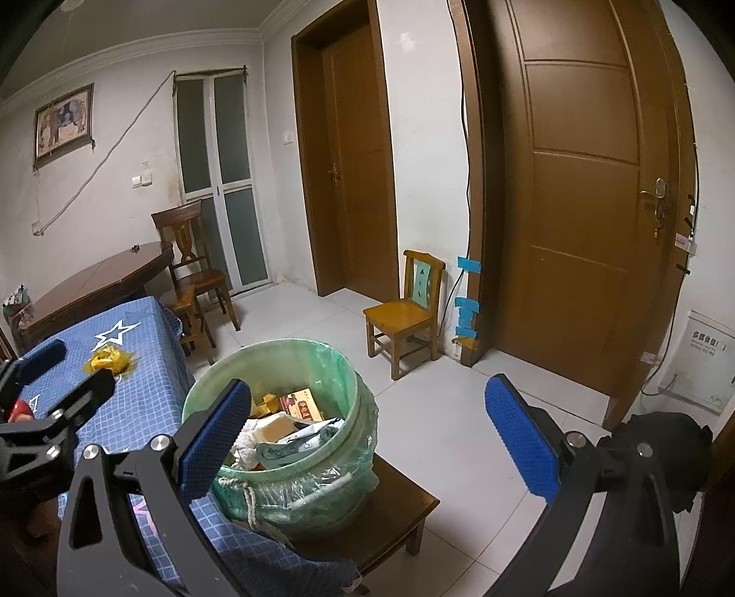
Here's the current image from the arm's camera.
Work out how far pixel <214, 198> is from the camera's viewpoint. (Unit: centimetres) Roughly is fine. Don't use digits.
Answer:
Two hundred seven centimetres.
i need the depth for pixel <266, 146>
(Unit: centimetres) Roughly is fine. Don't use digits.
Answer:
Two hundred sixteen centimetres.
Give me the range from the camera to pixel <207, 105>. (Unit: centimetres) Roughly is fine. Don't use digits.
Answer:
One hundred seventy-three centimetres.
